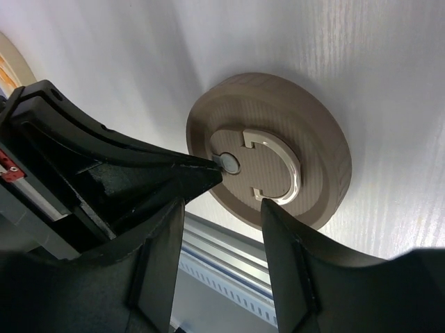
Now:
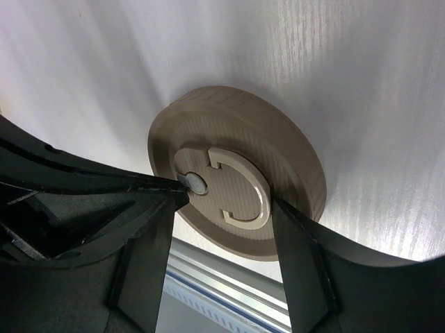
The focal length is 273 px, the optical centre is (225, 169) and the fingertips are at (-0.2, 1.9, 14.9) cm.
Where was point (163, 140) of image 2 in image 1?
[200, 122]
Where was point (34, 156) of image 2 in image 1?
[95, 133]
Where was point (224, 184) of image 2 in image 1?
[257, 163]
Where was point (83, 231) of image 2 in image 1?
[132, 202]
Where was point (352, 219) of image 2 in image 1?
[382, 193]
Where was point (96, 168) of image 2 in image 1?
[143, 146]
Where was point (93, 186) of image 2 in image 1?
[144, 161]
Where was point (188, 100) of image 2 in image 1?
[230, 83]
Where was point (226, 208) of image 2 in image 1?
[256, 186]
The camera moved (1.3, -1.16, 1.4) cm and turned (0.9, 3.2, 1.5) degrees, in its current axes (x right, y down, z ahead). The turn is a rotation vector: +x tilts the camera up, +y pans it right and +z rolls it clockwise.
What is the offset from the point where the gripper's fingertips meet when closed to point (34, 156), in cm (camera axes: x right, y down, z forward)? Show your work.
In image 1: (95, 133)
Lens distortion: small
Corrected for the turn = (95, 133) rotated by (-0.9, -3.2, -1.5) degrees = (75, 140)
Parallax in x = 75 - 34 = 41 px
Pixels from centre = 75 - 225 = -150 px
Depth = (focal length · move right - pixels from centre · move ahead) / parallax = (273 · 1.3 - (-150) · 1.4) / 41 = (354.9 - (-210)) / 41 = 564.9 / 41 = 13.8 cm
Right of the camera ≈ -9.8 cm
Down from the camera ≈ -0.7 cm
Offset = (right, down, depth) - fingertips = (-9.8, -0.7, 13.8) - (-0.2, 1.9, 14.9) = (-9.6, -2.6, -1.1) cm
Would the fingertips close on that exact spot? no
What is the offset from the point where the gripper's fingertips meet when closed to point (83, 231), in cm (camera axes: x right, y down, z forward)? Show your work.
In image 1: (132, 202)
Lens distortion: small
Corrected for the turn = (132, 202) rotated by (-0.9, -3.2, -1.5) degrees = (115, 210)
Parallax in x = 115 - 83 = 32 px
Pixels from centre = 115 - 225 = -110 px
Depth = (focal length · move right - pixels from centre · move ahead) / parallax = (273 · 1.3 - (-110) · 1.4) / 32 = (354.9 - (-154)) / 32 = 508.9 / 32 = 15.9 cm
Right of the camera = (x - centre x) · depth / focal length = (83 - 225) · 15.9 / 273 = -8.3 cm
Down from the camera = (y - centre y) · depth / focal length = (231 - 169) · 15.9 / 273 = 3.6 cm
Offset = (right, down, depth) - fingertips = (-8.3, 3.6, 15.9) - (-0.2, 1.9, 14.9) = (-8.1, 1.7, 1.0) cm
Would the fingertips close on that exact spot? no
